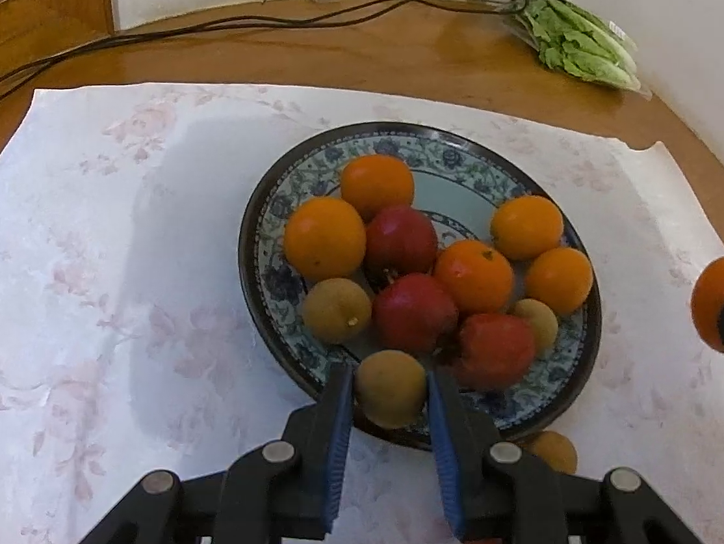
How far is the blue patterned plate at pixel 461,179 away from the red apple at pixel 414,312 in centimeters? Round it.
Straight line: 11 cm.
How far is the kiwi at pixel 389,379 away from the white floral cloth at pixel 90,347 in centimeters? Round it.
Straight line: 12 cm.
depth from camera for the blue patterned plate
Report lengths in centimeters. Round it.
Close to 23 cm.
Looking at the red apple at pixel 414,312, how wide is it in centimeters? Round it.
3 cm
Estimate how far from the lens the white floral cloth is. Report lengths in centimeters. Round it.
About 13 cm from the camera.
